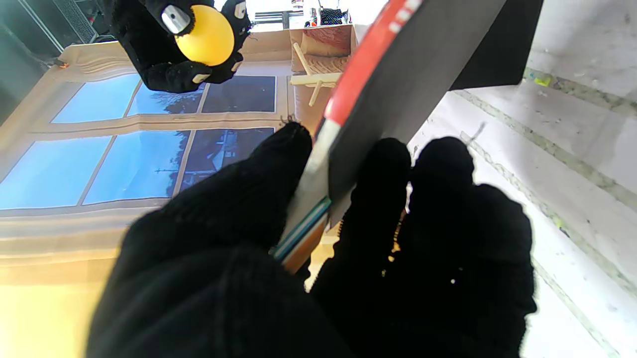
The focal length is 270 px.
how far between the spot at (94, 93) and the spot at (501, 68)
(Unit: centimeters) 108.3 centimeters
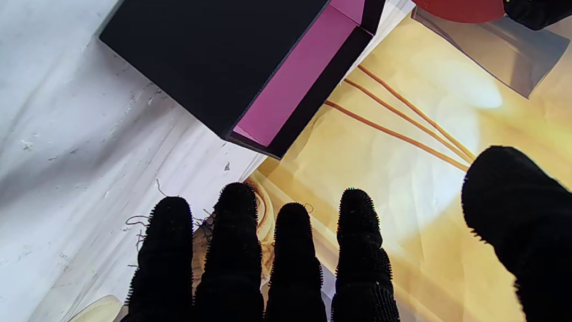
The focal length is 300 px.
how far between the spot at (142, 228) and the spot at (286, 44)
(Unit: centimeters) 25.6 centimeters
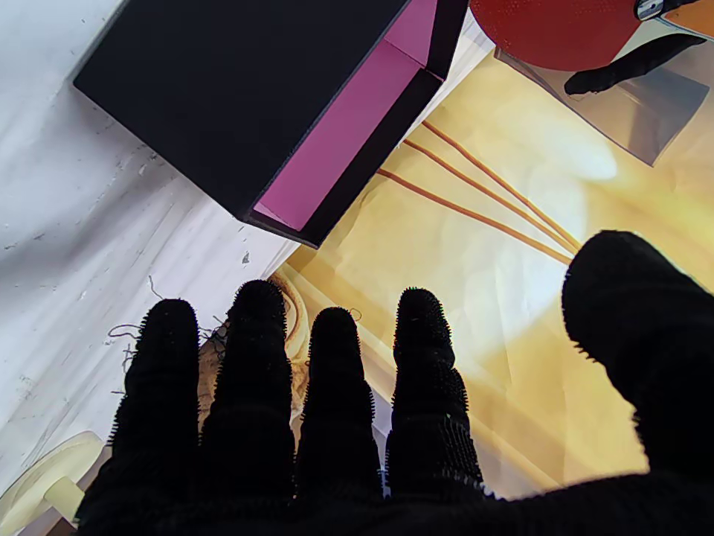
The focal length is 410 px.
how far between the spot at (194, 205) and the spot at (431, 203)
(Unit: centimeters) 49.7 centimeters
